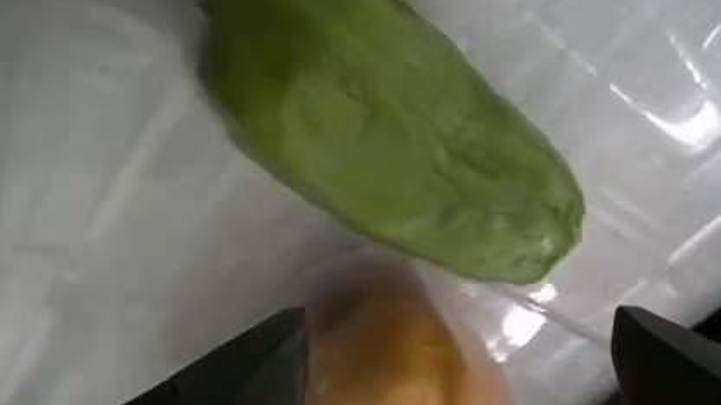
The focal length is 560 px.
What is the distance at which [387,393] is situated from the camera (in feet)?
0.52

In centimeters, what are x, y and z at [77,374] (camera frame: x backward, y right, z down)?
(-17.6, -8.7, 5.3)

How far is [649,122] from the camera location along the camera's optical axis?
0.19 meters

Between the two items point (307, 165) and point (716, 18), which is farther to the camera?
point (716, 18)

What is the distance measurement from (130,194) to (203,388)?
0.268ft

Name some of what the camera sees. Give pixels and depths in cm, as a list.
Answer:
- long green vegetable [387, 142]: 10.4 cm

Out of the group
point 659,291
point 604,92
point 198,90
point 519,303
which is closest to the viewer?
point 198,90

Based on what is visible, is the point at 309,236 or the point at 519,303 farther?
the point at 519,303

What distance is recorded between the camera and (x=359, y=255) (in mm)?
184

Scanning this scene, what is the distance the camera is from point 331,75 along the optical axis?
9.4 cm

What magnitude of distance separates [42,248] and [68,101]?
0.04 metres

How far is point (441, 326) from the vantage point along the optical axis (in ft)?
0.59

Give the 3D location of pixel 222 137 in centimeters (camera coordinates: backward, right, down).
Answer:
(-14.0, -3.3, -1.5)

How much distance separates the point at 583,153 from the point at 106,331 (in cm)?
16.2

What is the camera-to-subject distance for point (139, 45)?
0.12m

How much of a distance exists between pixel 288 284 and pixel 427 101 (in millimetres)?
95

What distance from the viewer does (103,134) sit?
5.11 inches

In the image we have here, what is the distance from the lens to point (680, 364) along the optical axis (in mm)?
79
